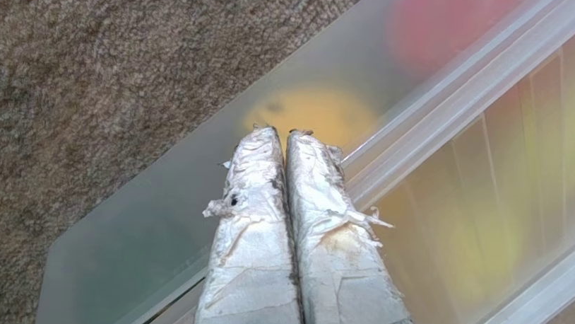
Estimate the extra distance from the camera to point [124, 247] compared with point [119, 12].
Answer:
Point [124, 247] is farther by 38 mm.
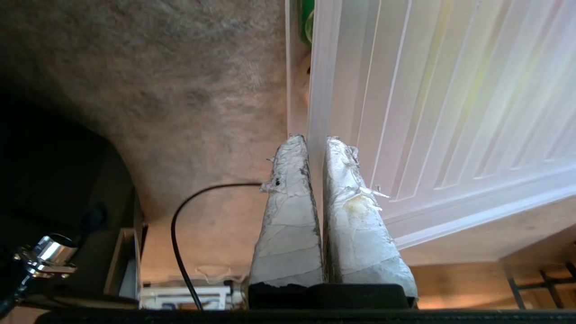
Estimate the extra distance from the camera to point [223, 108] compared with the flat ribbed lid located at [450, 90].
Answer:
Point [223, 108] is farther by 159 mm.
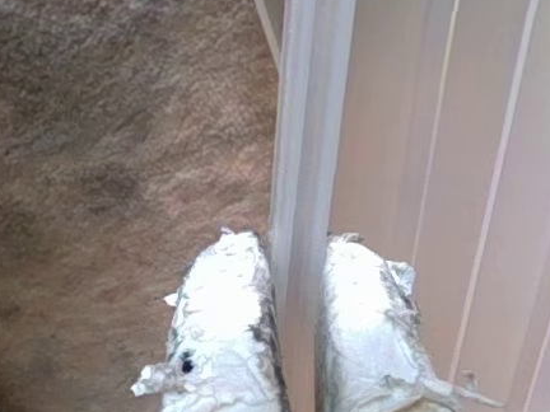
Estimate the extra distance from the camera to point [116, 195] compared with point [521, 106].
Answer:
Point [116, 195] is farther by 239 mm.
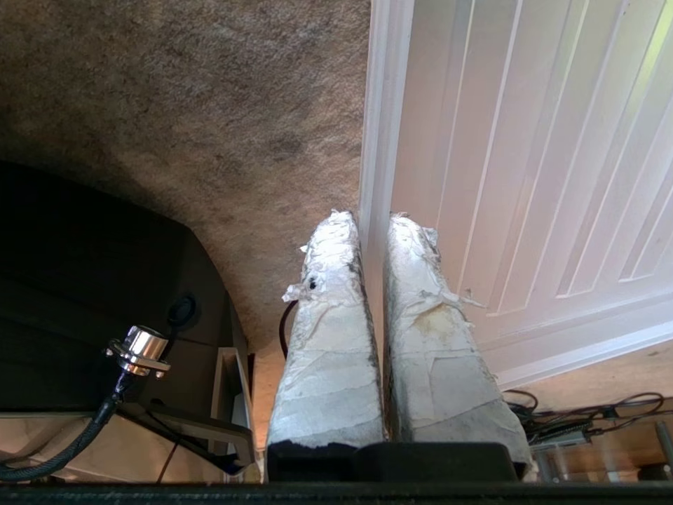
Estimate the extra distance from the camera to point [343, 111] compared with point [76, 29].
Answer:
Point [343, 111] is farther by 63 mm.
